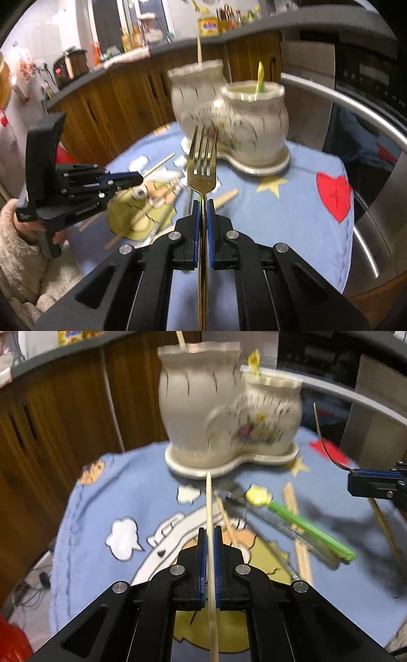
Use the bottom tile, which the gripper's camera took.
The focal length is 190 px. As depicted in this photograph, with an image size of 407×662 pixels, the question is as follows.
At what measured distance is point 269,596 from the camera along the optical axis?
0.062 m

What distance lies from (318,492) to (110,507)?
0.249 metres

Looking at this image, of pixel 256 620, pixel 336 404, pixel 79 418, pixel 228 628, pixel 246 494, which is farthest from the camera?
pixel 79 418

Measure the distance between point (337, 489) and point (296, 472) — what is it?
64 mm

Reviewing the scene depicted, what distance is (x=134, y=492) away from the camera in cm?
20.9

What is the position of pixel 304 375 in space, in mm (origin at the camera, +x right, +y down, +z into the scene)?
(224, -268, 304)

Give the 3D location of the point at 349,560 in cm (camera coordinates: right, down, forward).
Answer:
(14.1, 6.5, 13.2)

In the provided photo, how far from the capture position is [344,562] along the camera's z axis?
13.2 cm

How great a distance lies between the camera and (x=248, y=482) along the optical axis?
0.221m

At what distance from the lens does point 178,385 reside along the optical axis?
0.460 feet

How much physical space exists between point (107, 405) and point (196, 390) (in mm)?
738

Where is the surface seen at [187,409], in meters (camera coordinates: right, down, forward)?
(-0.014, -0.076, 0.152)

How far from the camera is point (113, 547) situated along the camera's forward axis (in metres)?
0.158

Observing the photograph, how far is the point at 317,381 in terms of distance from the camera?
0.268 metres

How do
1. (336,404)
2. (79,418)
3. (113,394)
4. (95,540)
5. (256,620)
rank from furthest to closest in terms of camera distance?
(113,394), (79,418), (336,404), (95,540), (256,620)

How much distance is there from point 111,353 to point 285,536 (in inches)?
31.80

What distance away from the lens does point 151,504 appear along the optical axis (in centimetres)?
19.7

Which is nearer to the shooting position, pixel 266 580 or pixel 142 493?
pixel 266 580

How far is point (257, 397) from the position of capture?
0.545 ft

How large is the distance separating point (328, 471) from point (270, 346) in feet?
1.012

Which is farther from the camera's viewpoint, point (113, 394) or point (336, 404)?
point (113, 394)

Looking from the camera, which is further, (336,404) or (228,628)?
(336,404)

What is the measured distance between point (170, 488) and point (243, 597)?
0.544 feet
